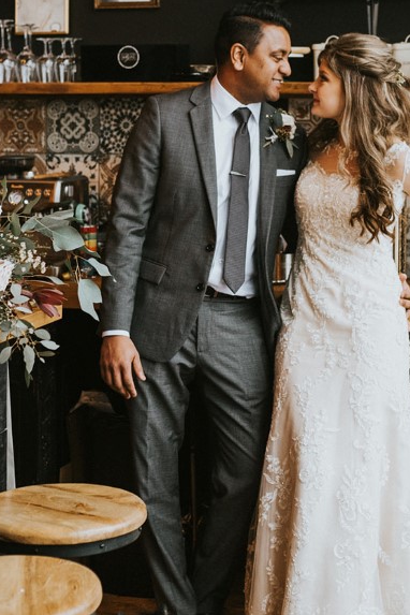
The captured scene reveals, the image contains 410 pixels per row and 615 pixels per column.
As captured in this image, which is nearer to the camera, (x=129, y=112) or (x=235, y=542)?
(x=235, y=542)

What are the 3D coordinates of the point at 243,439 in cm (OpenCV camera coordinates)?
(11, 39, 314)

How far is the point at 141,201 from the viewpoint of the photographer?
3077mm

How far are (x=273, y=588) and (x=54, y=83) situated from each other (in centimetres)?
223

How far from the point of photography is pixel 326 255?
2.97 meters

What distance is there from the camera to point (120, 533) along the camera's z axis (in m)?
2.19

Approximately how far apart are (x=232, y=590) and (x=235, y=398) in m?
1.07

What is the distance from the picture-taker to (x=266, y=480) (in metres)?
3.00

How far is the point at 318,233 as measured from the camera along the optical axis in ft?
9.80

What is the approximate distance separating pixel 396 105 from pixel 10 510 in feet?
5.07

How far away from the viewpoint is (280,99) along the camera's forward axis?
13.9ft

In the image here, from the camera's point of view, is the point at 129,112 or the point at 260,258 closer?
the point at 260,258

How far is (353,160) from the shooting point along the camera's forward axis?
2.98 meters

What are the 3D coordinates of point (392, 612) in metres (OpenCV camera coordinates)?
(0.51, 0.83, 2.93)

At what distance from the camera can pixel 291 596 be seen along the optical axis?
2855 mm

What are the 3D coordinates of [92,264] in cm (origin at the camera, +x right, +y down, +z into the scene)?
(-28, -11, 266)

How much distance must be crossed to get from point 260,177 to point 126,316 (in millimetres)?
575

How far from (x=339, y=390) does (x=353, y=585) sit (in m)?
0.51

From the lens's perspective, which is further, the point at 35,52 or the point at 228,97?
the point at 35,52

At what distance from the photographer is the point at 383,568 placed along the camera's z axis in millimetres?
2940

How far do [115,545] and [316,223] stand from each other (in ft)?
3.88
